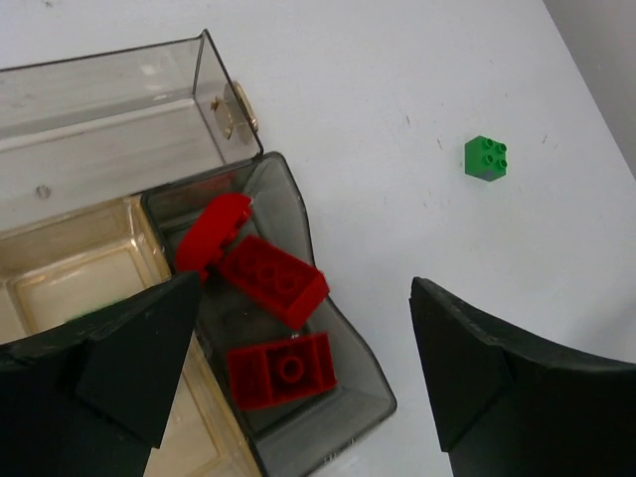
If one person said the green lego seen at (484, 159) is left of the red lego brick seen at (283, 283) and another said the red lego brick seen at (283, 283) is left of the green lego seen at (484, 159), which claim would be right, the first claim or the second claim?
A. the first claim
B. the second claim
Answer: B
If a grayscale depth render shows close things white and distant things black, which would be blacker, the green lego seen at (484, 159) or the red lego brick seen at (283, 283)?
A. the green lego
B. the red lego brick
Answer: A
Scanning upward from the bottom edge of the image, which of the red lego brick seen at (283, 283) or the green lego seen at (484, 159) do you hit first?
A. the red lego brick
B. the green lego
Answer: A
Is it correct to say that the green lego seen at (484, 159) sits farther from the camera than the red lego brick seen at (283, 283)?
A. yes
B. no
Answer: A
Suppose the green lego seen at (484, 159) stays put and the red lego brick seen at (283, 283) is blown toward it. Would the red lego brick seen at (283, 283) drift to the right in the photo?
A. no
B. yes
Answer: B
